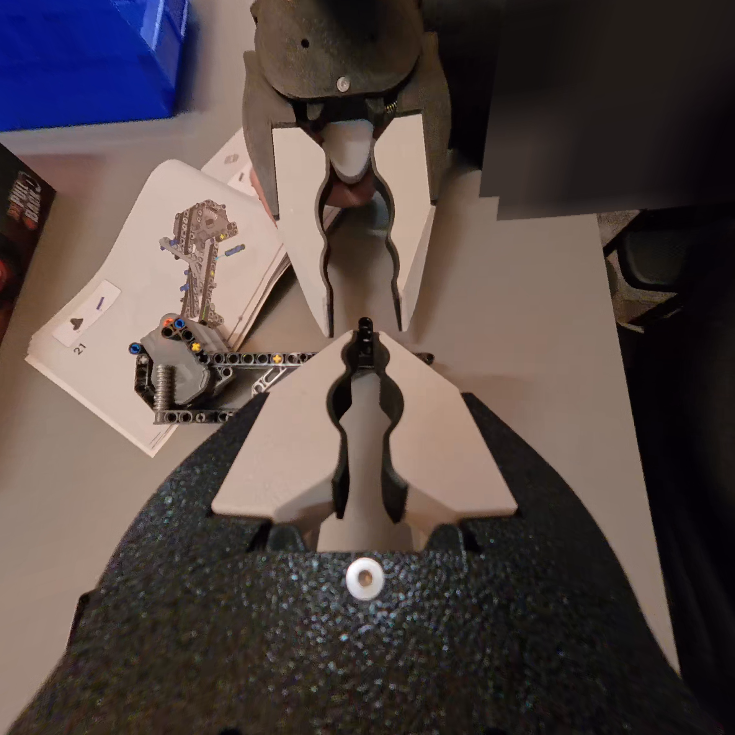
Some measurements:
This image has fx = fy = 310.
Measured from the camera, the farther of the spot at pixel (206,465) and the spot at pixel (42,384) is the spot at pixel (42,384).
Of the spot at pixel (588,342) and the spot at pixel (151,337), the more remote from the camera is the spot at pixel (588,342).
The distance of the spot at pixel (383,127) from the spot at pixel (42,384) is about twenty-seven centimetres.
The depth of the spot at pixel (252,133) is fifteen centimetres.
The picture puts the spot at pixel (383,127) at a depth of sixteen centimetres.
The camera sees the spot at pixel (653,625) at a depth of sixteen centimetres.
